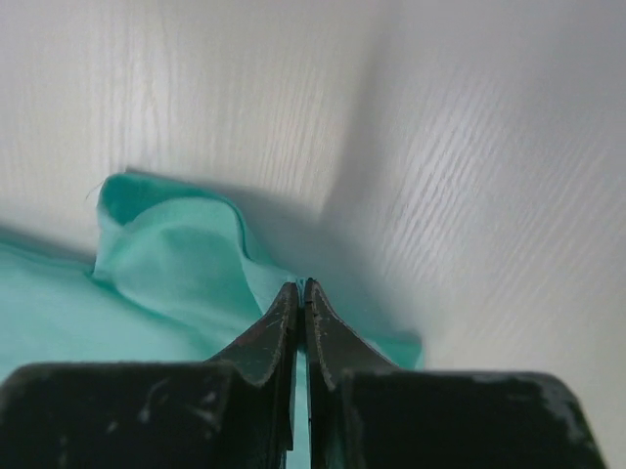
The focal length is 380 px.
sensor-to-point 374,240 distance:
0.171 meters
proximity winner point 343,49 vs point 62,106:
Point 343,49
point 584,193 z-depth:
0.147 meters
